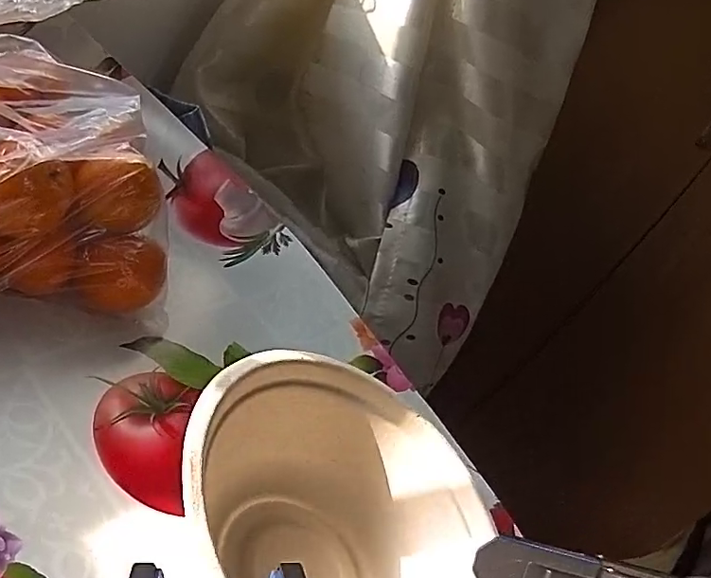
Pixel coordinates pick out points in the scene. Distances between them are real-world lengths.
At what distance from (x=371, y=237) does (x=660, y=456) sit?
62.0cm

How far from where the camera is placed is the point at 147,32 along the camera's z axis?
48.9 centimetres

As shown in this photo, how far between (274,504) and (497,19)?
0.412m

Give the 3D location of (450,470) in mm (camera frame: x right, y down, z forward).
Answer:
(36, 63, 203)

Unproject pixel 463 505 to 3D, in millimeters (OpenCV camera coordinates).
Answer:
(41, 75, 198)

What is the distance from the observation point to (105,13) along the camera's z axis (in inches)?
17.27

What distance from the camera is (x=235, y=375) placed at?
17.7 cm

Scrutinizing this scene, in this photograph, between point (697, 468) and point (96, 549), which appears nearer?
point (96, 549)

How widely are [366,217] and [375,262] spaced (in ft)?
0.154

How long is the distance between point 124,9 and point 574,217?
66.7 centimetres

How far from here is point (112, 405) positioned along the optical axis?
0.671 feet

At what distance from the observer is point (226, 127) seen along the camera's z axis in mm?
572

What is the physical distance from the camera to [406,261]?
20.11 inches

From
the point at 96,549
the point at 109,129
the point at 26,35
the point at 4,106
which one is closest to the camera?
the point at 96,549

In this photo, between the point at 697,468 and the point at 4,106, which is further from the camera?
the point at 697,468

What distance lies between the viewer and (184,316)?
0.878 feet

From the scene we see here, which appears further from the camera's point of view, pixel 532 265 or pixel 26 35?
pixel 532 265

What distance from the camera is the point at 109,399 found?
20.6cm

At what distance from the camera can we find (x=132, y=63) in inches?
19.83

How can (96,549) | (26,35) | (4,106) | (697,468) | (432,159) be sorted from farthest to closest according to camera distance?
(697,468)
(432,159)
(26,35)
(4,106)
(96,549)

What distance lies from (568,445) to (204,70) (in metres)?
0.755

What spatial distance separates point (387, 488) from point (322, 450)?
29 millimetres

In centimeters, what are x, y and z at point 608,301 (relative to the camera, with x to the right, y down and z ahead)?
(38.6, -0.1, 83.2)
